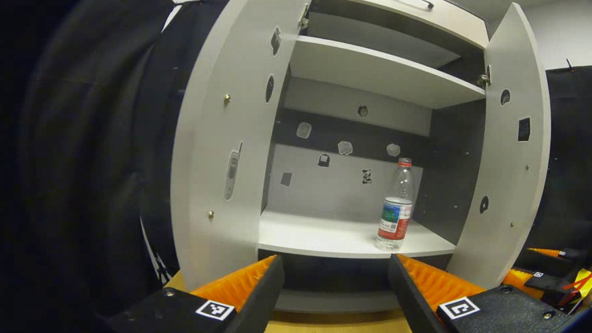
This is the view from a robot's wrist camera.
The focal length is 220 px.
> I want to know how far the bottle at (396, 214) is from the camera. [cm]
~38.3 centimeters.
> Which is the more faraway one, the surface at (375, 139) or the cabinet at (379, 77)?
The surface at (375, 139).
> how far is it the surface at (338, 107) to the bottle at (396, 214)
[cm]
~40.6 centimeters.
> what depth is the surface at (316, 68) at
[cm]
~50.3 centimeters.
